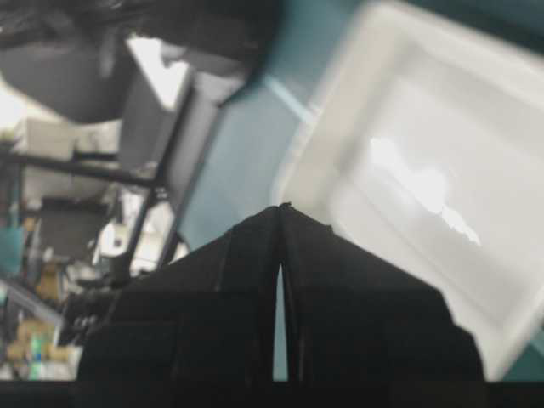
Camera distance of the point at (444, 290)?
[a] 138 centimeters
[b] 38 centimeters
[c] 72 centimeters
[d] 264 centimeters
[b] 38 centimeters
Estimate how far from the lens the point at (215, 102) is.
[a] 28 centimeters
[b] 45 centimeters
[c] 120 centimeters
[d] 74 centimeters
[d] 74 centimeters
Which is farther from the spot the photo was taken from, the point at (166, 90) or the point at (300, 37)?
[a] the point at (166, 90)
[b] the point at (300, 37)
[a] the point at (166, 90)
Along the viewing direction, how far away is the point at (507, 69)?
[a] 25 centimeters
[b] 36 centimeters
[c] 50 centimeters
[b] 36 centimeters
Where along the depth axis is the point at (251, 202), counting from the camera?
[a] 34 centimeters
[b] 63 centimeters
[b] 63 centimeters
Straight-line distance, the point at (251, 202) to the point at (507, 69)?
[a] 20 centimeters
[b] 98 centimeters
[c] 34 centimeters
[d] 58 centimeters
[c] 34 centimeters
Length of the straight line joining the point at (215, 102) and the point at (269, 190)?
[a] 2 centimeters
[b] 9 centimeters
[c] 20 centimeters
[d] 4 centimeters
[c] 20 centimeters
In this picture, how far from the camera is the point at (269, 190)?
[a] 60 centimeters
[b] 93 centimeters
[a] 60 centimeters
